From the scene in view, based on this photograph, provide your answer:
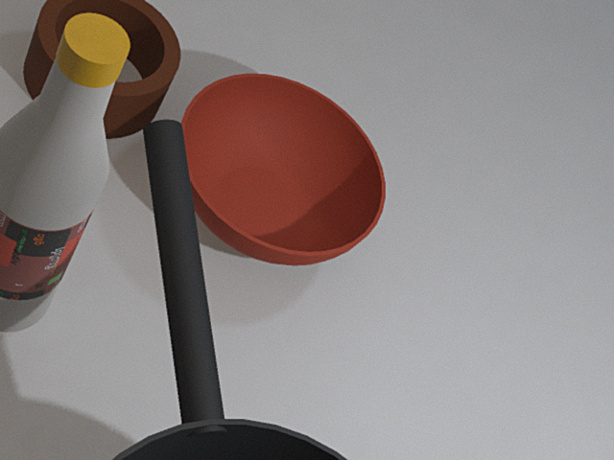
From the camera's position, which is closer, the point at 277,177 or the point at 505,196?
the point at 277,177

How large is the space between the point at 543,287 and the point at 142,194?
1.056ft

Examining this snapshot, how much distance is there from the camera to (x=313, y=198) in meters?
0.803

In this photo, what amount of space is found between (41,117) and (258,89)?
0.282 m

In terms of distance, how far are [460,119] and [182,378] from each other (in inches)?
17.65

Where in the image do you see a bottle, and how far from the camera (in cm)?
(55,168), 53.9 cm

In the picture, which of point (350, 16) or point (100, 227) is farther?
point (350, 16)

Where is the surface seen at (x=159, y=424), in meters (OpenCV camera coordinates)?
(-0.089, 0.117, 0.665)

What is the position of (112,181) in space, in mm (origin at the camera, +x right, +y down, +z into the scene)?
(-132, -33, 748)

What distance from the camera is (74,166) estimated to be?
54.2 cm

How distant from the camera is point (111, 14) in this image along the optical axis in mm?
786

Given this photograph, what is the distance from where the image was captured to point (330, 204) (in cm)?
79.8

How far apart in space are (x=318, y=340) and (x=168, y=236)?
19.7cm

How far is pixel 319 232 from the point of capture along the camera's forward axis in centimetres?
78.3

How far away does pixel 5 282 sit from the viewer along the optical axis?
61.0cm

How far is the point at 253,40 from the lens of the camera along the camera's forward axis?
87.7 cm

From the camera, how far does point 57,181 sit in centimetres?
54.4
